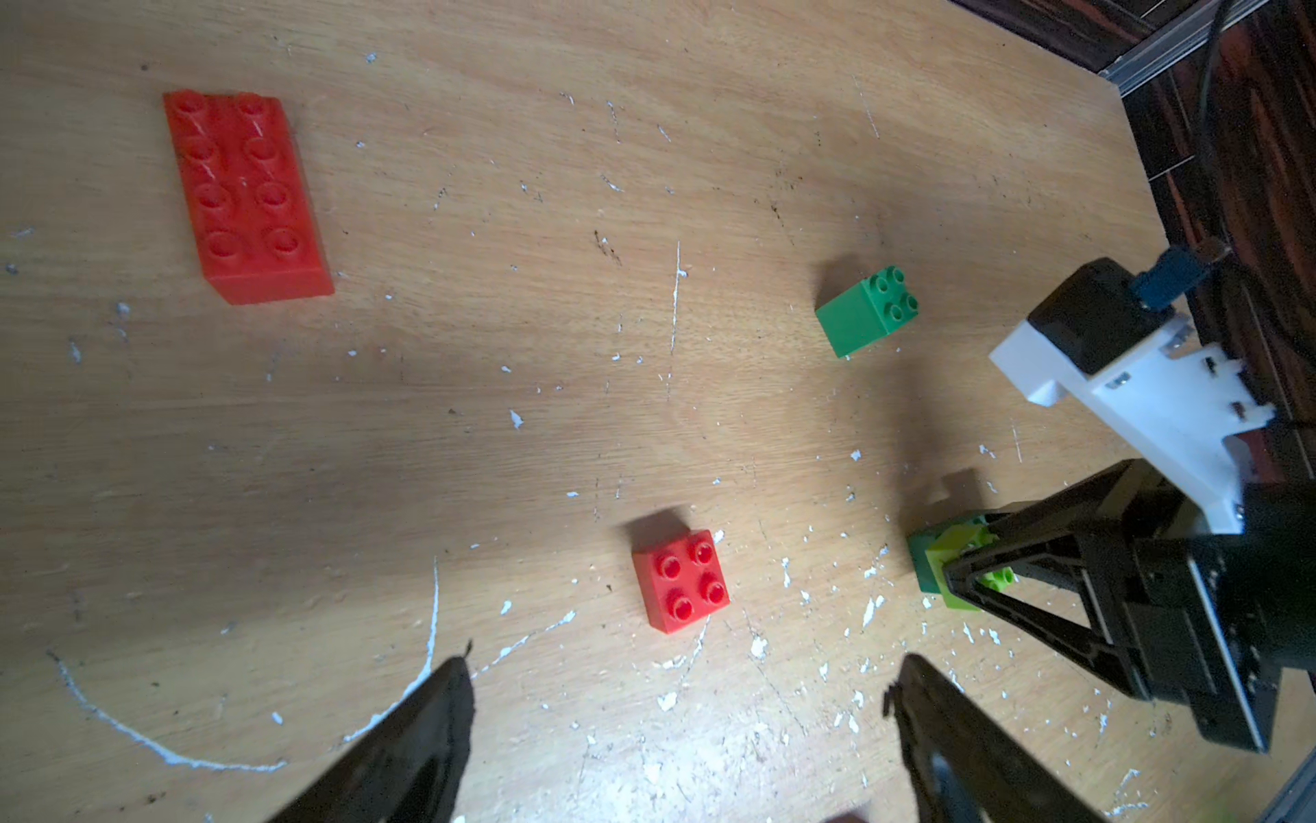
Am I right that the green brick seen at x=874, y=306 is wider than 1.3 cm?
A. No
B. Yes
B.
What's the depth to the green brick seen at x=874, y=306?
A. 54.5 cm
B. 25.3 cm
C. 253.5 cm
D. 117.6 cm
B.
